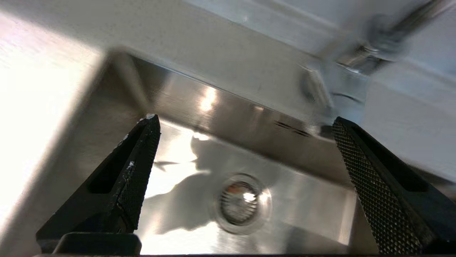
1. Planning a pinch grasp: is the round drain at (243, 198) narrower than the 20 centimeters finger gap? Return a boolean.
True
